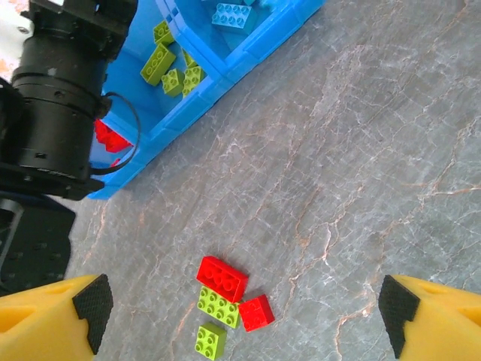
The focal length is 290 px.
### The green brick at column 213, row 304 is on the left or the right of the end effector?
Pretty sure it's left.

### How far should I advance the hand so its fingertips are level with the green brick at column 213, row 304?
Roughly 202 millimeters ahead of the tips.

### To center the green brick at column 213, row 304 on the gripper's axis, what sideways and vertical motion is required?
It's 40 millimeters to the left and 242 millimeters down.

